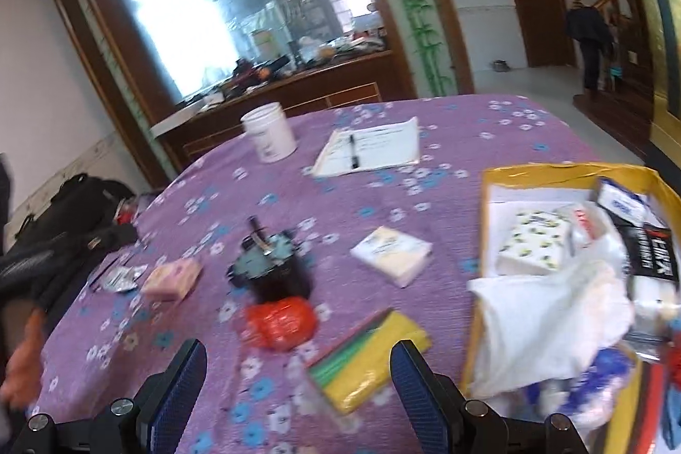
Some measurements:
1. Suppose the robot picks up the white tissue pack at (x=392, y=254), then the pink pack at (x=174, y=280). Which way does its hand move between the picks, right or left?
left
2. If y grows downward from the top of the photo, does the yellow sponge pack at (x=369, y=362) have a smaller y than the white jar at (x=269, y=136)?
no
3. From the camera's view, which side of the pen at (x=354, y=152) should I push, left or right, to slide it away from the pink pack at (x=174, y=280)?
left
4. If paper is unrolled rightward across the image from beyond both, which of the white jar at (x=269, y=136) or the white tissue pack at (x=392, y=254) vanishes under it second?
the white tissue pack
